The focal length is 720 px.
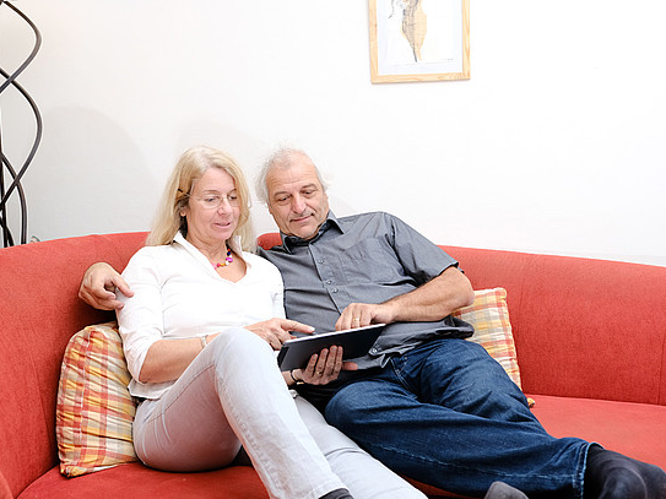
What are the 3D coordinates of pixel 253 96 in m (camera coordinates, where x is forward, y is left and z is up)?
(2.77, 0.31, 0.59)

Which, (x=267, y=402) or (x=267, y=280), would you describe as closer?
(x=267, y=402)

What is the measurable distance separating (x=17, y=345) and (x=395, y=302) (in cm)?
104

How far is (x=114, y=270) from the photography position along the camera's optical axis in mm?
2166

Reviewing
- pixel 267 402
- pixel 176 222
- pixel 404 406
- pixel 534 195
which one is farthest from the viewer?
pixel 534 195

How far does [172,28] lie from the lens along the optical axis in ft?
9.19

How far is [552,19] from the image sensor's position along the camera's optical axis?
2.48 m

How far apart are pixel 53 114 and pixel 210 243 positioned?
119cm

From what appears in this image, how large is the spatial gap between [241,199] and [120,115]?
0.96m

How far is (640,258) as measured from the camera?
98.8 inches

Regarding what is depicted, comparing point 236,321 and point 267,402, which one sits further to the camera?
point 236,321

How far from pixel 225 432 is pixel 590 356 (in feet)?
3.81

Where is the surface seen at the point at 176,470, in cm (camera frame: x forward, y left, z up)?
(176, 39, -54)

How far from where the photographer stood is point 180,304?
199 centimetres

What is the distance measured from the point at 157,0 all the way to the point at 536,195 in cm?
163

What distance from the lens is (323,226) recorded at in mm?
2356

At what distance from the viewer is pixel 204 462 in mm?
1742

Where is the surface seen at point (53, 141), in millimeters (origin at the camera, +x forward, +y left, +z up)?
(2943, 1145, 442)

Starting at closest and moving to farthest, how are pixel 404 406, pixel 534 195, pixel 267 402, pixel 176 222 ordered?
1. pixel 267 402
2. pixel 404 406
3. pixel 176 222
4. pixel 534 195

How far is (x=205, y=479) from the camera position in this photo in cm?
170

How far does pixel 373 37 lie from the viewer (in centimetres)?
261

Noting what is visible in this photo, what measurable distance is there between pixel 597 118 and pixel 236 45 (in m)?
1.36

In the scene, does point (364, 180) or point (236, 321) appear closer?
point (236, 321)
